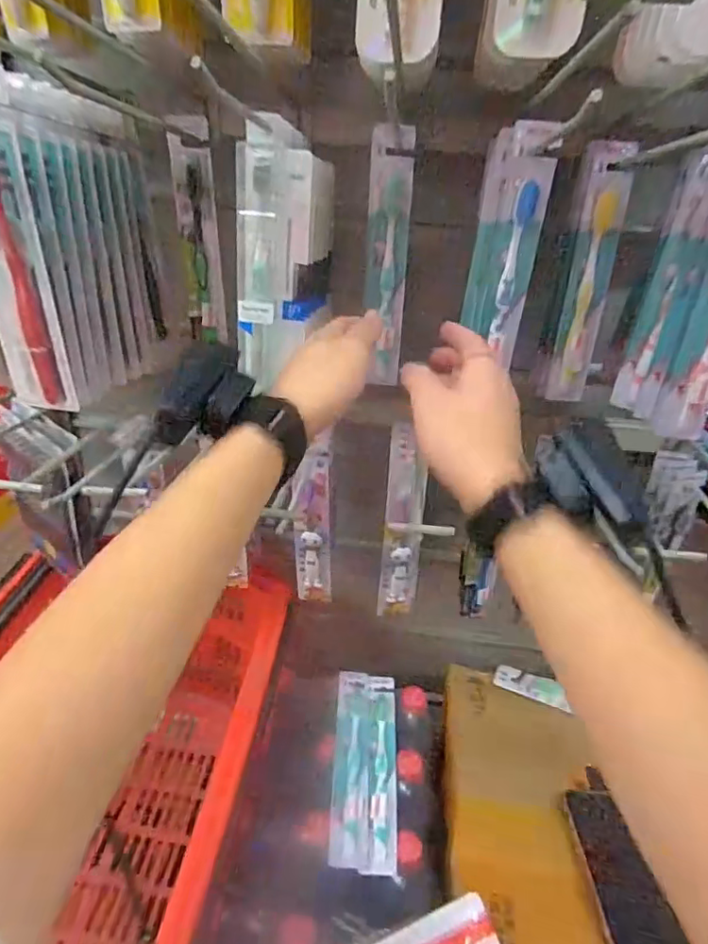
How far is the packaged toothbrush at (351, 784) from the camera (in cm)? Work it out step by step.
Edges: (351, 672), (346, 869)
True span across the line of sight ≈ 21.9 cm
Apparent span = √((351 - 346)² + (869 - 672)²) = 197 px
Focal length ≈ 550 px
Depth = focal length × true span / apparent span = 550 × 21.9 / 197 = 61.1 cm
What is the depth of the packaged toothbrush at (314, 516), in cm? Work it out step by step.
Edges: (312, 443), (310, 601)
True span across the line of sight ≈ 17.9 cm
Apparent span = √((312 - 310)² + (601 - 443)²) = 158 px
Depth = focal length × true span / apparent span = 550 × 17.9 / 158 = 62.3 cm
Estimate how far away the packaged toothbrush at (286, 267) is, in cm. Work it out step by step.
Edges: (267, 112), (267, 387)
True span across the line of sight ≈ 22.7 cm
Apparent span = 387 - 112 = 275 px
Depth = focal length × true span / apparent span = 550 × 22.7 / 275 = 45.4 cm
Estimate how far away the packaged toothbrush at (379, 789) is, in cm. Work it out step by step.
Edges: (383, 677), (380, 876)
True span across the line of sight ≈ 22.0 cm
Apparent span = √((383 - 380)² + (876 - 677)²) = 199 px
Depth = focal length × true span / apparent span = 550 × 22.0 / 199 = 60.8 cm
